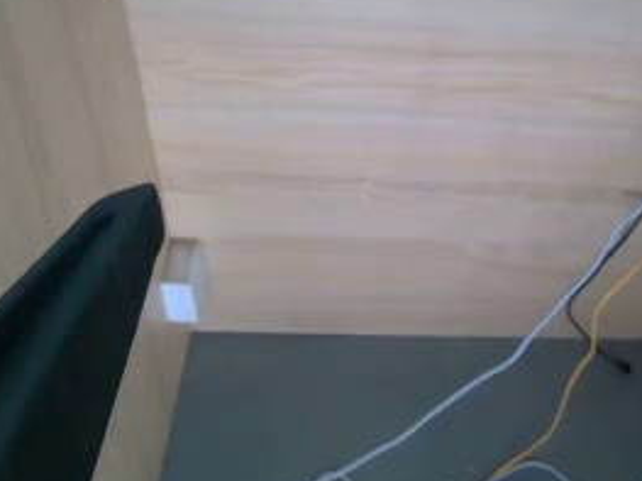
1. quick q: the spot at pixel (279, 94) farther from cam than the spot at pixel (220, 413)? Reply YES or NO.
NO.
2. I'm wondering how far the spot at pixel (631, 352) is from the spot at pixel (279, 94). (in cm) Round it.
65 cm.
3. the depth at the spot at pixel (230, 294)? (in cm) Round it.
116 cm.
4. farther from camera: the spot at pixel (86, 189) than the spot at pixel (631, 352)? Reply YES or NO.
NO.
